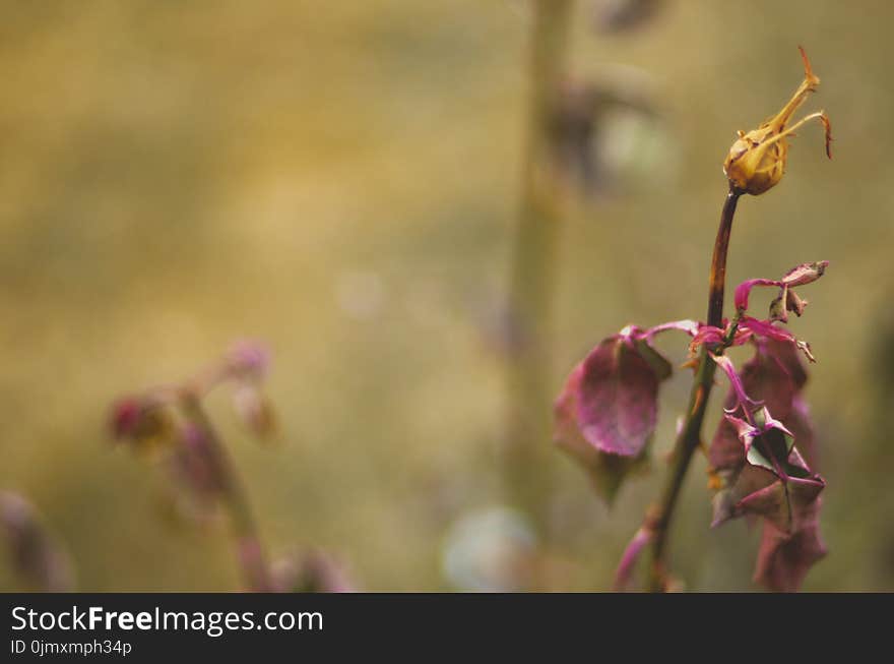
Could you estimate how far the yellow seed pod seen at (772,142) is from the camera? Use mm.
266 millimetres.
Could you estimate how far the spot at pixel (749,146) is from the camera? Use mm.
268 millimetres.
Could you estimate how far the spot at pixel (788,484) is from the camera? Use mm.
287 millimetres.
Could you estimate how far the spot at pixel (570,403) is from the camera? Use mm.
319 millimetres.
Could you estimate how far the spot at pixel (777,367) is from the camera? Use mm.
303 millimetres.
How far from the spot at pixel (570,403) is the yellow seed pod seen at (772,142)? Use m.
About 0.084 metres, straight-line.
